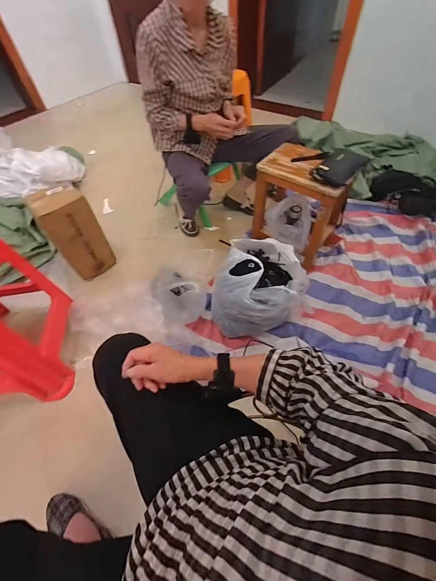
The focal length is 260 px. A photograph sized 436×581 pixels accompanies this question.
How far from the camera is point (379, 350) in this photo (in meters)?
0.89

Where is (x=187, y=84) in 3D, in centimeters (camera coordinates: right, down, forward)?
(-11.3, -76.7, 97.2)

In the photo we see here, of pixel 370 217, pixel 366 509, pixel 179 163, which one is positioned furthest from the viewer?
pixel 370 217

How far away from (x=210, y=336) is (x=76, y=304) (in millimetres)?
529

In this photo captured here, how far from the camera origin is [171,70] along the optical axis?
92.6 centimetres

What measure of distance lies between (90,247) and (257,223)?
2.377ft

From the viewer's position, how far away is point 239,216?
1397 mm

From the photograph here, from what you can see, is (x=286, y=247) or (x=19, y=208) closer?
(x=286, y=247)

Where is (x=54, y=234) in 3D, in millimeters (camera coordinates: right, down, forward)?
(-626, -216, 1001)

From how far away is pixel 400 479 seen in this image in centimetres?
17.7

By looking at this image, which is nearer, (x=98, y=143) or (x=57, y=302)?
(x=57, y=302)

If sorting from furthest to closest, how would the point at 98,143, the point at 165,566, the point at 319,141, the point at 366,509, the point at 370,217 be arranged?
the point at 98,143 > the point at 319,141 > the point at 370,217 > the point at 165,566 > the point at 366,509

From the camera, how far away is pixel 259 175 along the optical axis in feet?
3.42

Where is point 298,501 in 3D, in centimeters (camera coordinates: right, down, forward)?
(7.2, 18.7, 23.1)

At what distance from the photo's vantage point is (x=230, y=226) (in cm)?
135.5

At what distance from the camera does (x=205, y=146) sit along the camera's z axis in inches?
45.11

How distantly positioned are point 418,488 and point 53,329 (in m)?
0.98

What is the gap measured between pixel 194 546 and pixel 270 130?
4.808 feet

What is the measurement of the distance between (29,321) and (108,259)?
0.42m

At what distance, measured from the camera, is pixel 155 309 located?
96.8cm

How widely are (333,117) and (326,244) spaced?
1410mm

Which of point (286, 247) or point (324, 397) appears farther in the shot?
point (286, 247)

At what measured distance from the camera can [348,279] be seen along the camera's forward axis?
3.605 feet
